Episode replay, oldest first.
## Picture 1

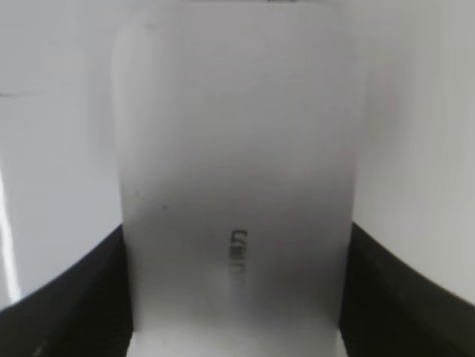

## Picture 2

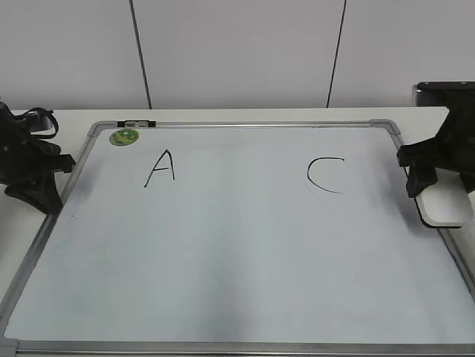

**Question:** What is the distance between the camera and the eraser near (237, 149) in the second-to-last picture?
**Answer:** 9.1 centimeters.

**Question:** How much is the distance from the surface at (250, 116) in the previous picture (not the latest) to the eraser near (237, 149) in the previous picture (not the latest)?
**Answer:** 0.9 centimeters.

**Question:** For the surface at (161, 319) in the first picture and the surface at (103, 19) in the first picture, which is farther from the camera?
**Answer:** The surface at (103, 19) in the first picture.

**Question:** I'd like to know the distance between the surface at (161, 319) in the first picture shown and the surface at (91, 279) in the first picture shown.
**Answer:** 3.0 centimeters.

